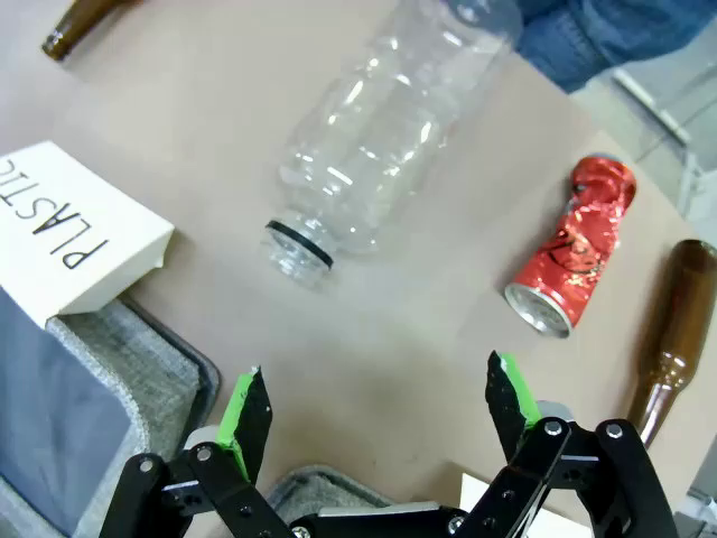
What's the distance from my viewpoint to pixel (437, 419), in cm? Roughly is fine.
Estimated at 24 cm.
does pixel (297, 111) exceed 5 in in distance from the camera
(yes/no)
yes
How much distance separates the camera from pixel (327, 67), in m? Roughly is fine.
It's 0.27 m away.
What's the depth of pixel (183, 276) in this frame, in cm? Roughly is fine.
25 cm, roughly.
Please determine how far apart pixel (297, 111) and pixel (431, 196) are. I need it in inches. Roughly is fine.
Around 4 in, point to point.
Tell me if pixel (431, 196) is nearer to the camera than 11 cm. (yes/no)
no
